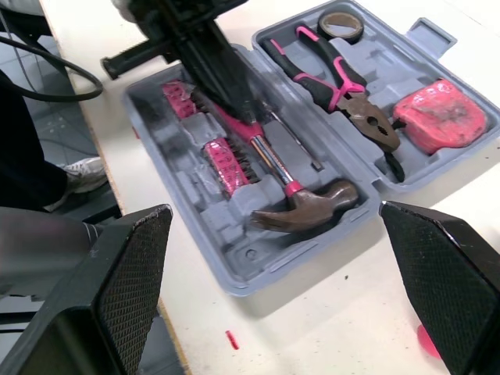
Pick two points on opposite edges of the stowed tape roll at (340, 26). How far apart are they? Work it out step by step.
True size: about 4.3 cm
Opposite edges: (318, 22), (362, 30)
Apparent size = sqrt((362 - 318)^2 + (30 - 22)^2) = 45 px
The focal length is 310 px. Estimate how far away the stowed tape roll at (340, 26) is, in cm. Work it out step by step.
Depth = focal length * true size / apparent size = 310 * 4.3 / 45 = 29.6 cm
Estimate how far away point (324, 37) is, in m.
0.30
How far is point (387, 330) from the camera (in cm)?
18.3
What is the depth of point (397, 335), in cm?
18.1
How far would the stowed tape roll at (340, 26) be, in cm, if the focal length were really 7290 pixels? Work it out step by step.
Depth = focal length * true size / apparent size = 7290 * 4.3 / 45 = 696.6 cm
